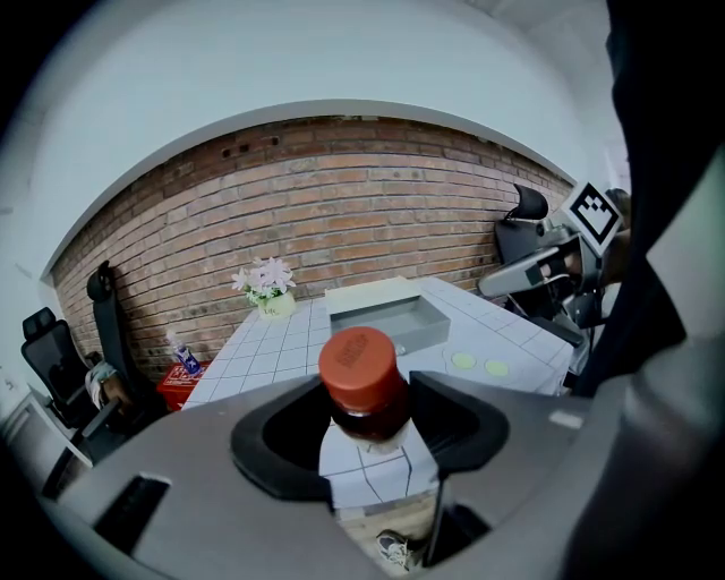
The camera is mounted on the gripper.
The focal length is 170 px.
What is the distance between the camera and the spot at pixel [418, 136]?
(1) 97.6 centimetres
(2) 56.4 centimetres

(2) 56.4 centimetres

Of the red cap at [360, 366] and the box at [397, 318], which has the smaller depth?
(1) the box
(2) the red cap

(2) the red cap

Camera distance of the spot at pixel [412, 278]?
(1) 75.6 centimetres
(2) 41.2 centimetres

(1) 75.6 centimetres

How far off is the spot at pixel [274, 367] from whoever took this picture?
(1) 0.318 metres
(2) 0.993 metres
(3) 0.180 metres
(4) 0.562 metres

(1) 0.318 metres

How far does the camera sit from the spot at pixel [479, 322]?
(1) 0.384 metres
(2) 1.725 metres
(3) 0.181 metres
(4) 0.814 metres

(1) 0.384 metres

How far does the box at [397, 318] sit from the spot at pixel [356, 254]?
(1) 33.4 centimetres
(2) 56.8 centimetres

(1) 33.4 centimetres

